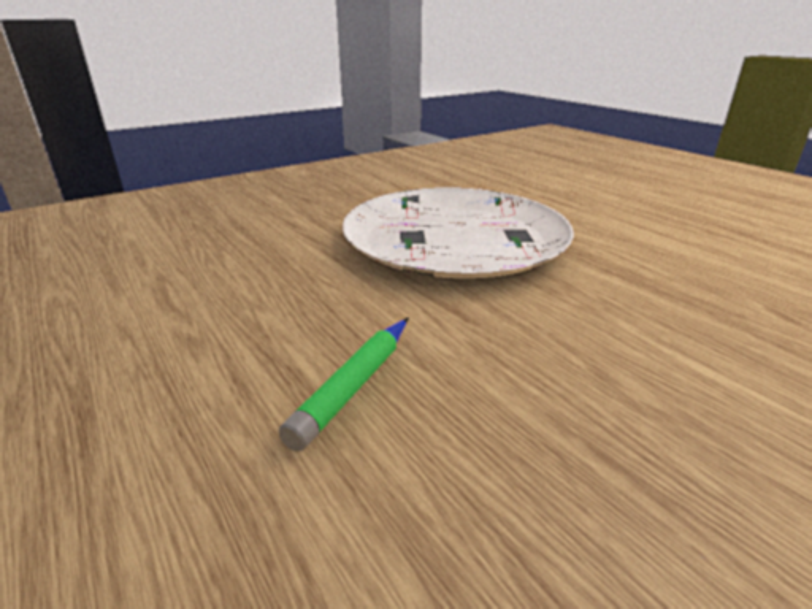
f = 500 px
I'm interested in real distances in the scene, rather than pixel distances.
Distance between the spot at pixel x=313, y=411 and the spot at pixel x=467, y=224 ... 29.1 cm
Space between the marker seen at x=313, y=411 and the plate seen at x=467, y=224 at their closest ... 5.1 cm
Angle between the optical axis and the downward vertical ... 60°
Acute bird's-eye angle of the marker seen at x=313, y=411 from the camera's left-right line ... 63°
